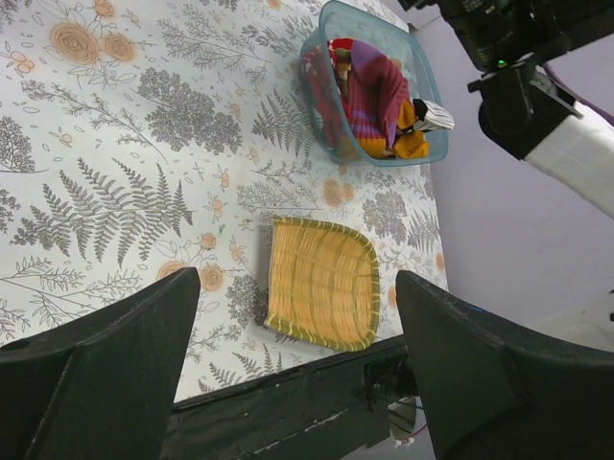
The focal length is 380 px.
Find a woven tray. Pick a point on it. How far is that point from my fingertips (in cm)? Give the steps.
Where the fingertips would meet: at (296, 279), depth ≈ 14.9 cm
Woven tray: at (324, 273), depth ≈ 52.2 cm
Forward = object depth − fingertip depth = 52.2 − 14.9 = 37.3 cm
Right of the fingertips ≈ 3.6 cm
Down from the fingertips ≈ 3.8 cm
Distance = √(forward² + right² + down²) = √(37.3² + 3.6² + 3.8²) = 37.7 cm
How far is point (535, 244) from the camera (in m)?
0.742
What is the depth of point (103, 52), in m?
0.357
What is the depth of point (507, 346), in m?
0.072
